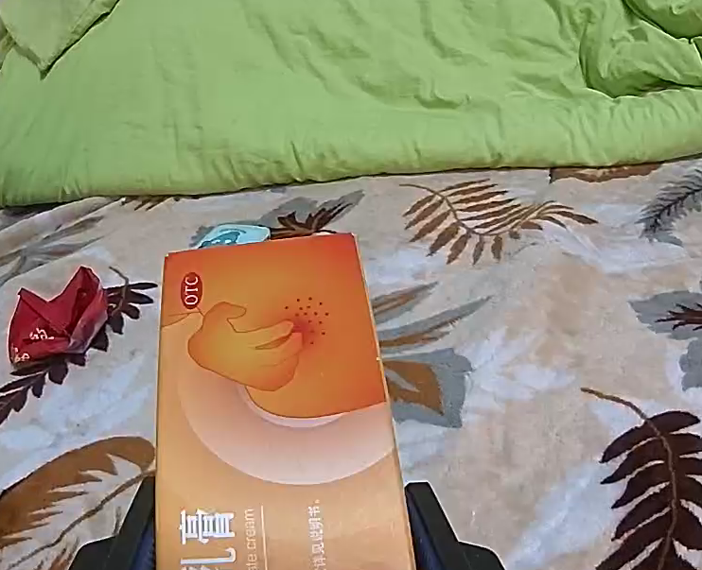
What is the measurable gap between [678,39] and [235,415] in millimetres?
643

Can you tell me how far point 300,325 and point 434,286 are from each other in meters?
0.27

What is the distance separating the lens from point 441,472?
0.804 ft

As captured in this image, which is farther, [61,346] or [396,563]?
[61,346]

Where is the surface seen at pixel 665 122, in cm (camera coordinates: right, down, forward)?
(31.6, -16.7, 50.5)

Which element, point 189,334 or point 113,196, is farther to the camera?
point 113,196

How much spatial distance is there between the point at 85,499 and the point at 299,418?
0.21m

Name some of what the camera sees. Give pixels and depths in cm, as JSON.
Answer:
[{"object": "orange cream box", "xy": [280, 447], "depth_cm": 10.2}]

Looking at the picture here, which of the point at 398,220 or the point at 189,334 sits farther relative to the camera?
the point at 398,220

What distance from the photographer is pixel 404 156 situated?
1.763ft

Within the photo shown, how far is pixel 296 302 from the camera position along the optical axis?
0.12 m

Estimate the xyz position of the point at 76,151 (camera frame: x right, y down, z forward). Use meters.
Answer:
(-0.303, -0.157, 0.590)

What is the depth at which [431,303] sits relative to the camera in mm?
364

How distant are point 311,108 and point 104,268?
0.27 m

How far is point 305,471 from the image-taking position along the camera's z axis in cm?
9.9

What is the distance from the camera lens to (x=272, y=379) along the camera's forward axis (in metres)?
0.11

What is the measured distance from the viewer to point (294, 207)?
0.52 metres

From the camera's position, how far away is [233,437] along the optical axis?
10.2 cm
